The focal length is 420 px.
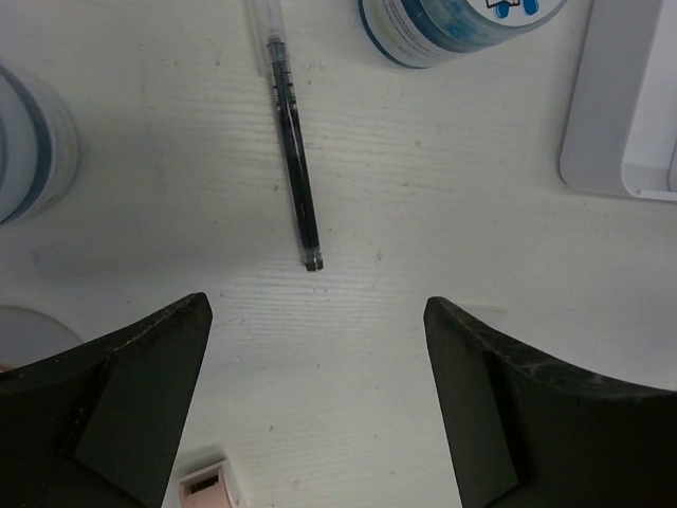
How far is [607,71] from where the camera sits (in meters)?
0.223

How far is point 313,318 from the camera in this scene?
232 millimetres

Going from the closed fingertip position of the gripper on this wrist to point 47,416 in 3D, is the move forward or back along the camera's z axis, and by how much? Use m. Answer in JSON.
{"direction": "back", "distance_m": 0.083}

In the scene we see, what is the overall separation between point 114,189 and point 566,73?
255 mm

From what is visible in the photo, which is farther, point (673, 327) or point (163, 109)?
point (673, 327)

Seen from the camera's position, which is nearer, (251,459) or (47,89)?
(47,89)

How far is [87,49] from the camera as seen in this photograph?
0.172 m

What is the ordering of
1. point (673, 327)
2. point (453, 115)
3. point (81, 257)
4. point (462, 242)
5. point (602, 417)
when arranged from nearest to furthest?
1. point (602, 417)
2. point (81, 257)
3. point (453, 115)
4. point (462, 242)
5. point (673, 327)

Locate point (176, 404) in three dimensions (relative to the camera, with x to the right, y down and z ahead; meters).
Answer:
(-0.044, 0.042, 0.119)

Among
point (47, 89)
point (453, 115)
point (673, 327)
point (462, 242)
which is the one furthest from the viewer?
point (673, 327)

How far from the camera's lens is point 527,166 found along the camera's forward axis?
0.249 meters

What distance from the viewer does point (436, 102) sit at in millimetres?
222

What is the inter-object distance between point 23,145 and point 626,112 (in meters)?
0.265

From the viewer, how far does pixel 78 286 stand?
0.632 ft

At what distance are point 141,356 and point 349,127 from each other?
15.6 cm

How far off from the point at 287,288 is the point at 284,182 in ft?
0.183

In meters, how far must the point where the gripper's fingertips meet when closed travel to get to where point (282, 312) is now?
0.080

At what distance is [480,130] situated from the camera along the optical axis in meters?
0.234

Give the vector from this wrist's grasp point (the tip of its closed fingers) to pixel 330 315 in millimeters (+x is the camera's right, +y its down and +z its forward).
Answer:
(5, 16, 85)

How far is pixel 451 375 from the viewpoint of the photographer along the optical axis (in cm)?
11.7

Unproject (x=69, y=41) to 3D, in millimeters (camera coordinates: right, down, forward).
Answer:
(-108, -89, 170)

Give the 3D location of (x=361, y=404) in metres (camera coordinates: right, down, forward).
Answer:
(0.019, 0.090, 0.255)

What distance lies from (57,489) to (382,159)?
19.1 cm

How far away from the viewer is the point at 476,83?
0.744 feet

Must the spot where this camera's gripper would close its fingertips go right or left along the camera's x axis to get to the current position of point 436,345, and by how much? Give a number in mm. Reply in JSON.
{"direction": "right", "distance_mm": 39}

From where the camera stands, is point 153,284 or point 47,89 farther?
point 153,284

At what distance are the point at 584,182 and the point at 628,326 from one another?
0.139 m
